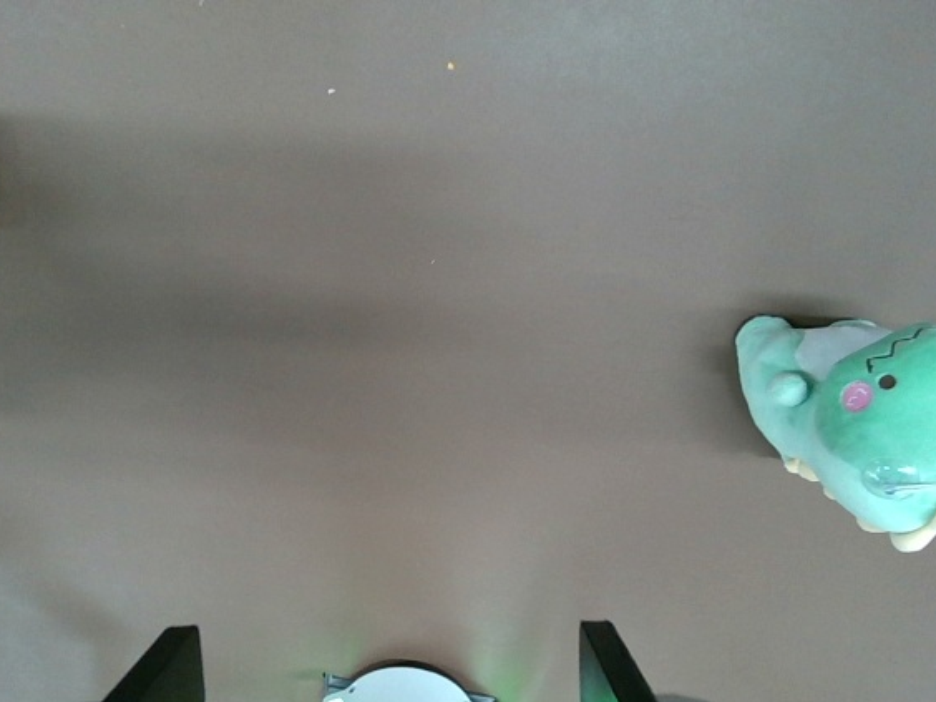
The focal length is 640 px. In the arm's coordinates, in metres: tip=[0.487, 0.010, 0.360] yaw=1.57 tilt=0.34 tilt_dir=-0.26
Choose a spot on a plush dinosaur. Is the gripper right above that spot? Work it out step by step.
Plush dinosaur: pixel (855, 399)
Where the gripper would land: (456, 275)
Error right in the picture ≈ 0.234 m
Error up in the picture ≈ -0.034 m
Picture right, in the arm's axes = (cos(yaw), sin(yaw)) = (cos(1.57), sin(1.57)) = (0.001, 1.000)
Picture up, in the arm's axes = (-sin(yaw), cos(yaw)) = (-1.000, 0.001)
Move = error right · picture right + error up · picture up = 0.234 · (0.001, 1.000) + (-0.034) · (-1.000, 0.001) = (0.034, 0.234) m
Target = tip + move = (0.487, 0.010) + (0.034, 0.234) = (0.521, 0.244) m
Length of the move = √(0.034² + 0.234²) = 0.236 m
Lined up (within 0.02 m)? 0.236 ≥ 0.02, so no
